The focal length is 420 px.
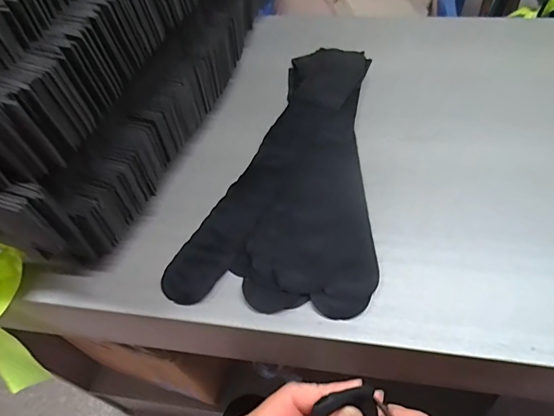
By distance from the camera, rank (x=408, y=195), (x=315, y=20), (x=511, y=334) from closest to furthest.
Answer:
(x=511, y=334)
(x=408, y=195)
(x=315, y=20)

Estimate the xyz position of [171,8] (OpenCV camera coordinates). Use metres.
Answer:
(-0.113, -0.214, 0.453)

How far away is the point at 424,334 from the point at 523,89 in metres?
0.447

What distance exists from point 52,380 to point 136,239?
835 mm

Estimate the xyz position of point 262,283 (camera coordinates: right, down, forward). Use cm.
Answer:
(-1.6, 8.2, 45.5)

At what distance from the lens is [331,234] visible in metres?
0.483

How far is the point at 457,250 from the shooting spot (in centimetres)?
46.6

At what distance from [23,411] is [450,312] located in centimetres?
111.8

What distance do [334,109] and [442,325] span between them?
330mm

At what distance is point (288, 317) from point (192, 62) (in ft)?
1.079

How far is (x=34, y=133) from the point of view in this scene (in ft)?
1.073

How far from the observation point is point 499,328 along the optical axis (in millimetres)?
411

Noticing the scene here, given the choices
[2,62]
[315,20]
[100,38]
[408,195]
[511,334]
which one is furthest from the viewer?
[315,20]

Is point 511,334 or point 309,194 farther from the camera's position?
point 309,194

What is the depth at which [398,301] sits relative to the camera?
1.436 feet

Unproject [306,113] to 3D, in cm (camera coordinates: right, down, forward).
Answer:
(4.3, -13.5, 59.9)

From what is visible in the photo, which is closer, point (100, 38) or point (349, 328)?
point (100, 38)

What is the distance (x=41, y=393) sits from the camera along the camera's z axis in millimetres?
1095

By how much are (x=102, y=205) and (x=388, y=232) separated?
31.5 cm

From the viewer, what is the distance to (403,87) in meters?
0.641

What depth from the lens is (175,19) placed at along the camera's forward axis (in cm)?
46.4

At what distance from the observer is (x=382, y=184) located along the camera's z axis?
1.745 feet

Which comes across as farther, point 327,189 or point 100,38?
point 327,189
